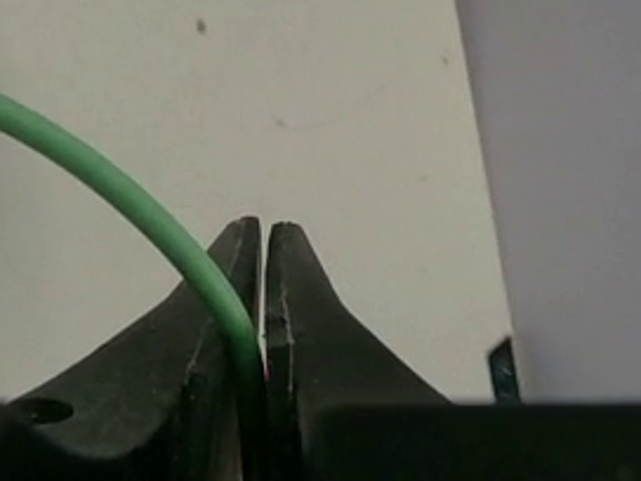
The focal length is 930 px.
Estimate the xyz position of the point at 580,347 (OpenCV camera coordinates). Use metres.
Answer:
(0.180, 0.073, 0.653)

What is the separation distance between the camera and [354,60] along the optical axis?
0.542m

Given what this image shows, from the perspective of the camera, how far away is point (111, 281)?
0.433m

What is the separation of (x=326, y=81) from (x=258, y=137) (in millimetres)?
62

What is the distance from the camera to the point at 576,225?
0.618m

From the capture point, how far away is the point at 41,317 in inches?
16.02

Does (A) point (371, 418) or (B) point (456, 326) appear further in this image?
(B) point (456, 326)

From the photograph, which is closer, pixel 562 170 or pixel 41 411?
pixel 41 411

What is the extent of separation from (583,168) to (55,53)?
1.149ft

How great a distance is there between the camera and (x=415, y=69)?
22.93 inches

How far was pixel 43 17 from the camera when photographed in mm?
395

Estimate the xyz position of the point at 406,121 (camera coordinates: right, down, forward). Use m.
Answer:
(0.054, -0.076, 0.580)

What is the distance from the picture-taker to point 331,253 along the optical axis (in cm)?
53.8

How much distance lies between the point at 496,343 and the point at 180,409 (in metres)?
0.607

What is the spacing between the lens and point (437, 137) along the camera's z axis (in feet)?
1.978

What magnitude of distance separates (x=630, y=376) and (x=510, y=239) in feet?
0.395

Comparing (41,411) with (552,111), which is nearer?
(41,411)

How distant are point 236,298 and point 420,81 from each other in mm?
499

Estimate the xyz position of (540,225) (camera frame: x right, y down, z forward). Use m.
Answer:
(0.150, -0.011, 0.636)

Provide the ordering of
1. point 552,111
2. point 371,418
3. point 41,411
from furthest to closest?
point 552,111 → point 41,411 → point 371,418

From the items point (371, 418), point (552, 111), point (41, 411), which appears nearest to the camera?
point (371, 418)

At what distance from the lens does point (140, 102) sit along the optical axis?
1.429ft
